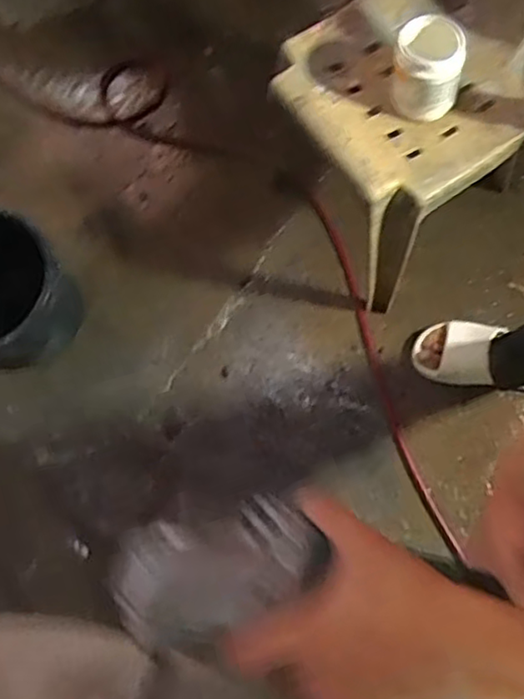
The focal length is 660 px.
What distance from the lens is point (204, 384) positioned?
4.437ft

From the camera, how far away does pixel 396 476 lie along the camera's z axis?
1.248 m

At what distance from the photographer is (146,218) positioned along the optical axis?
1.465 metres

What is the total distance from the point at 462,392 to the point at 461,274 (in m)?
0.250

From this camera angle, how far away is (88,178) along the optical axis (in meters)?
1.622

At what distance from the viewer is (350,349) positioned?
132.4cm

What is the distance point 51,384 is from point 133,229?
360 millimetres

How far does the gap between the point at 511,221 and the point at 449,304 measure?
241mm

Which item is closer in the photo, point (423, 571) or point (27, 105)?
point (423, 571)

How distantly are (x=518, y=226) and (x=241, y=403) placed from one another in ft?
2.286

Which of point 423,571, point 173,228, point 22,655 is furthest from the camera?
point 173,228

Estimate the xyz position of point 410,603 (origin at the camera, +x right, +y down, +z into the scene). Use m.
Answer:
(0.082, 0.136, 0.368)

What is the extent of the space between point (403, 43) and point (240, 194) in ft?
1.985

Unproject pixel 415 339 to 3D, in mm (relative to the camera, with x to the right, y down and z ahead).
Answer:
(311, -24, 1308)

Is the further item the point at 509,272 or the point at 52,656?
the point at 509,272

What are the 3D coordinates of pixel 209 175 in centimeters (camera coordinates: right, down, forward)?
(-11.3, -38.6, 144.1)

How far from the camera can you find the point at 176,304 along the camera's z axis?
1454 mm

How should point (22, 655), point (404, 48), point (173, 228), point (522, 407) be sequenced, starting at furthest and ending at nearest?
1. point (173, 228)
2. point (522, 407)
3. point (404, 48)
4. point (22, 655)

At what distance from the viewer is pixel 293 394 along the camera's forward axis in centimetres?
132.2

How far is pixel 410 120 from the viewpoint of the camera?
101.6 cm

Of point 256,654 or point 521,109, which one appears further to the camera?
point 521,109

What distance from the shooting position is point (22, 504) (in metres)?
1.311

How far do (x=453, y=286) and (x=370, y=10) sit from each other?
22.24 inches
